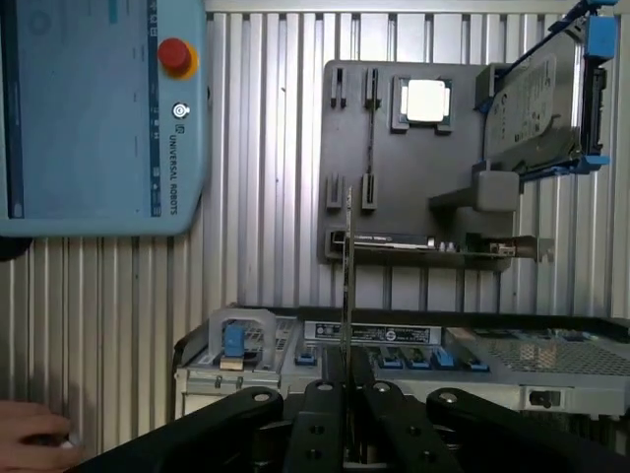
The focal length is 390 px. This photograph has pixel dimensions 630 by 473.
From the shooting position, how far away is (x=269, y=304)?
42.5cm

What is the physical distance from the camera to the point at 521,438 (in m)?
0.08

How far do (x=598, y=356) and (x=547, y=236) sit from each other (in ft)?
0.47

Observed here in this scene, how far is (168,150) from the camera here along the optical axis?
1.266 ft

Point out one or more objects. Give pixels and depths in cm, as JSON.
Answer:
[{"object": "red button", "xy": [175, 57], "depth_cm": 36.3}, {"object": "pendant", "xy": [98, 117], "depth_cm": 39.4}]

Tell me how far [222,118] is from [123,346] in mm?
276

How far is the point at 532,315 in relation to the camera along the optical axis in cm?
40.1

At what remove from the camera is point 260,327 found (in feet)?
0.96

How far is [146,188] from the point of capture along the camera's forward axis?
394 mm

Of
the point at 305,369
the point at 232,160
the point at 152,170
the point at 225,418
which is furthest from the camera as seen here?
the point at 232,160

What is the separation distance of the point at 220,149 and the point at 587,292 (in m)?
0.43

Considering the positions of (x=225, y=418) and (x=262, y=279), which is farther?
(x=262, y=279)

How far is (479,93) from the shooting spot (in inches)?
15.53

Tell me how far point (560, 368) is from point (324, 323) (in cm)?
21.2

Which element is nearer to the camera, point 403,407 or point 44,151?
point 403,407

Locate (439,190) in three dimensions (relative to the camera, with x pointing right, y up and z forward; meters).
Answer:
(0.133, 0.053, 0.411)

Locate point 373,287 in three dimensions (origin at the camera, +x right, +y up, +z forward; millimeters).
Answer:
(64, -50, 422)

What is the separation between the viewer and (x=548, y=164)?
0.29m
